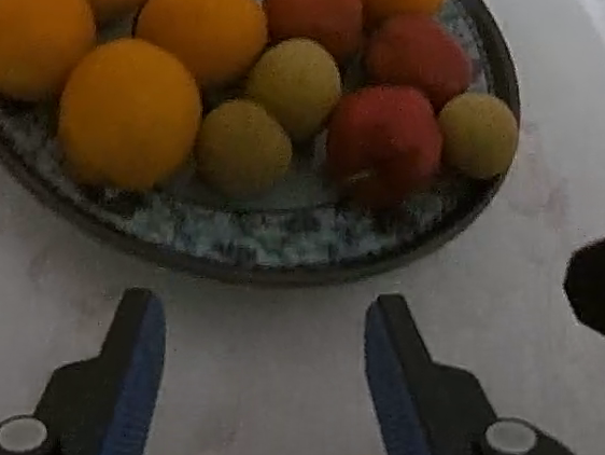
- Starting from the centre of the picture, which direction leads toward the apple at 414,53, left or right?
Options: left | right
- right
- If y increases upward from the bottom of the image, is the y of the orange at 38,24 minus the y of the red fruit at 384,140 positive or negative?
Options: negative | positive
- positive
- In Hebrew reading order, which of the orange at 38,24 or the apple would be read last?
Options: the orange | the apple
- the orange
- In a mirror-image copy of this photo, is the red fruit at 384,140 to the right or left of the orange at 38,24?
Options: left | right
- left
